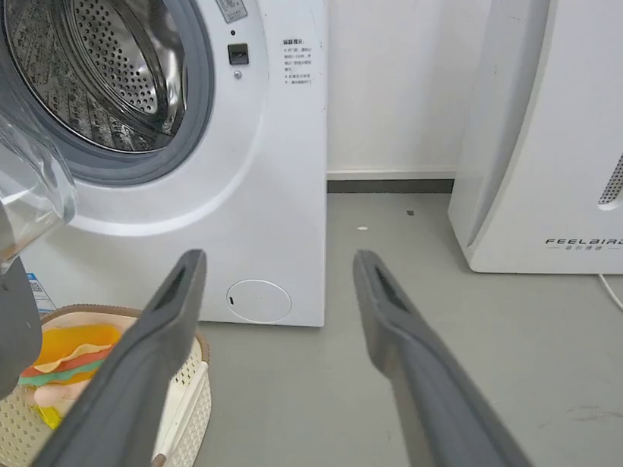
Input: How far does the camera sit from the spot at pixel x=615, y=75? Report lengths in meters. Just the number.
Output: 0.536
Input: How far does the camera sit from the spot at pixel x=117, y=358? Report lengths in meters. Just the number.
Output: 0.070
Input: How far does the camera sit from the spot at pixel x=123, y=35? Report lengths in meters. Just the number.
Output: 0.742
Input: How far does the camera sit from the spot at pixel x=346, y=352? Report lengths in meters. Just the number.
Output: 0.664
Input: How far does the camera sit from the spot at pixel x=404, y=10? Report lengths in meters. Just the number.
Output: 0.805
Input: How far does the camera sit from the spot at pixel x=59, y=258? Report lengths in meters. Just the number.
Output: 0.599
